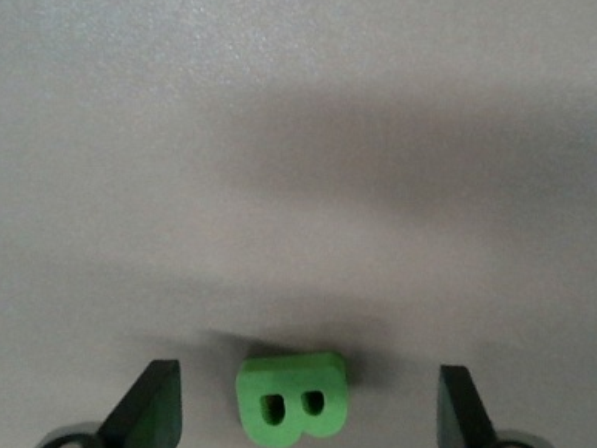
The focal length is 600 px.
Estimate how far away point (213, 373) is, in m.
0.176
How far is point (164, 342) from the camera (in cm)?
17.5
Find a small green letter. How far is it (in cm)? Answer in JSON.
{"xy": [290, 396], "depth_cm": 16.9}
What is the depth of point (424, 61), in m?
0.159
